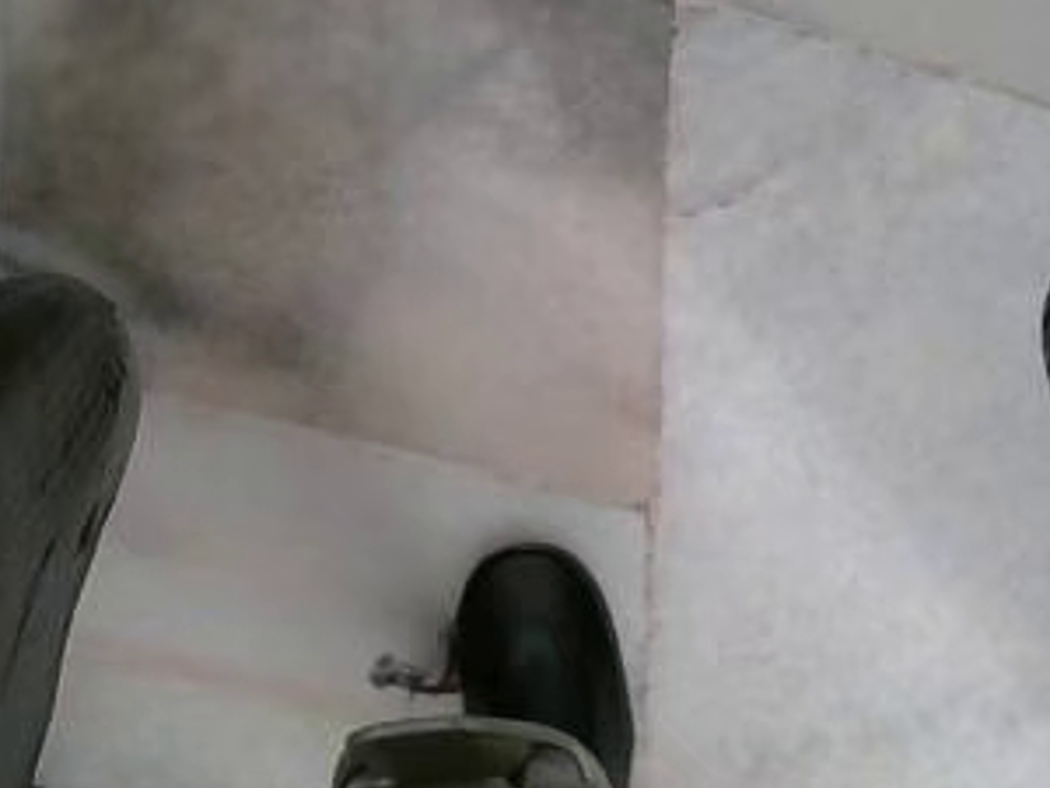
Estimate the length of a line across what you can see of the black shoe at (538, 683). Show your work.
Physical span ≈ 7.0 cm
Edge pixels: (463, 703), (622, 663)
Span in the image = √((622 − 463)² + (703 − 663)²) = 164 px
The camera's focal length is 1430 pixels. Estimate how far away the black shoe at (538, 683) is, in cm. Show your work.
Depth = focal length × physical span ÷ span in the image = 1430 × 7.0 ÷ 164 = 61.0 cm
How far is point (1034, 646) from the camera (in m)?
0.612
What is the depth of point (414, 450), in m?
0.638
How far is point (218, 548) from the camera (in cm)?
64.4
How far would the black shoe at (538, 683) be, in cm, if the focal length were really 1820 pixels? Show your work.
Depth = focal length × physical span ÷ span in the image = 1820 × 7.0 ÷ 164 = 77.7 cm
